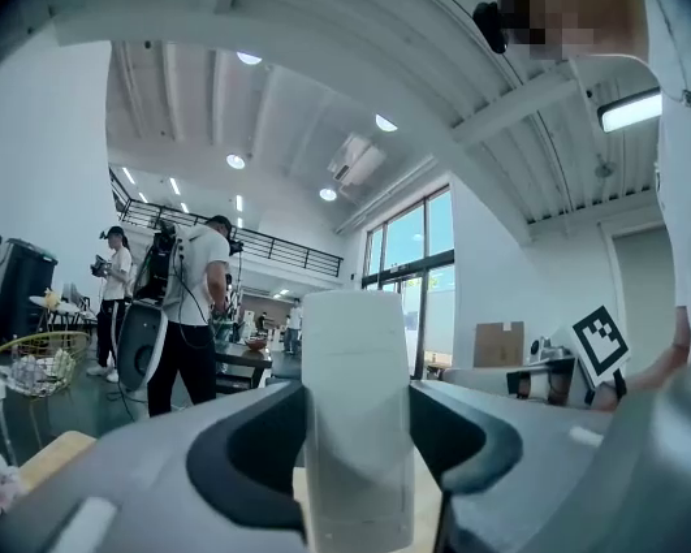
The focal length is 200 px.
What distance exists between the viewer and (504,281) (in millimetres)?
2385

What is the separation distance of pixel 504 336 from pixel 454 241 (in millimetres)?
1902

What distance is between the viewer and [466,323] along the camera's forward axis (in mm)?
2745

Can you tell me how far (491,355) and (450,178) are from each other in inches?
139.04

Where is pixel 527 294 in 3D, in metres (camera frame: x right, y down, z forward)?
(2.450, 0.222, 2.045)

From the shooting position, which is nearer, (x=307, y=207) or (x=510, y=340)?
(x=510, y=340)

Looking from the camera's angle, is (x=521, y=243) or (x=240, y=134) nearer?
(x=521, y=243)

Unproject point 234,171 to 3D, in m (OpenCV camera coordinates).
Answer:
(-3.748, -3.587, 5.787)

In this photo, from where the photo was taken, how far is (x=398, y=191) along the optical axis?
16.377 feet

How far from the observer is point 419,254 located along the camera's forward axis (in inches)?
175.48

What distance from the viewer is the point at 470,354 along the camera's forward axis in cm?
253.4

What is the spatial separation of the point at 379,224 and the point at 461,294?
12.811 feet

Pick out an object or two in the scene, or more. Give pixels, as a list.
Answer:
- remote control (354, 419)

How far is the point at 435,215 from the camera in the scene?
4.302 m

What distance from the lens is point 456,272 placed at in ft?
10.261

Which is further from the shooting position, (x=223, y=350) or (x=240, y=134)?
(x=240, y=134)

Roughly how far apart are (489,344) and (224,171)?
8.236 m

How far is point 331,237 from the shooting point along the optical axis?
23.582 ft
